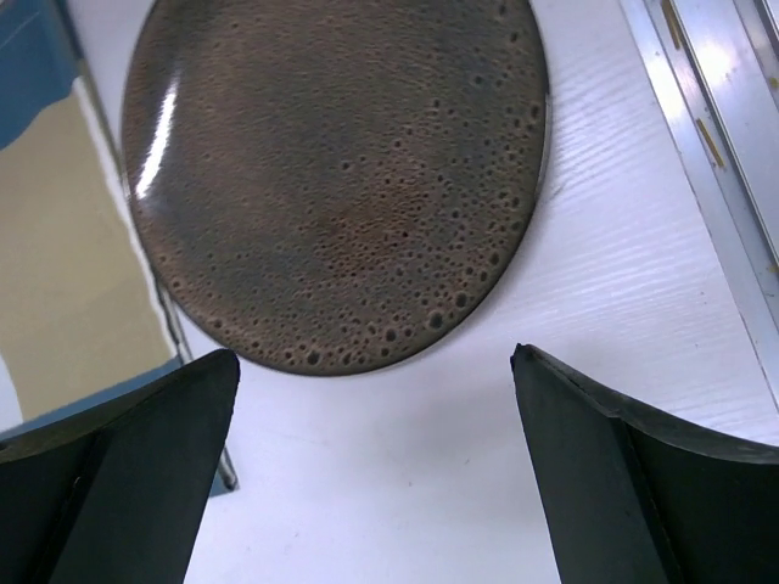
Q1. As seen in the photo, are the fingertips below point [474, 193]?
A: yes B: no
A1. A: yes

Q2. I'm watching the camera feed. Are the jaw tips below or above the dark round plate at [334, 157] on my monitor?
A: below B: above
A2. A: below

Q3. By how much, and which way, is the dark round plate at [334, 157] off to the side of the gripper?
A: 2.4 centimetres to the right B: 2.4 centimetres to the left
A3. B: 2.4 centimetres to the left

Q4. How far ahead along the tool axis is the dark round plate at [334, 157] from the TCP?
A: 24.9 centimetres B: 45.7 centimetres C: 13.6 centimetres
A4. C: 13.6 centimetres

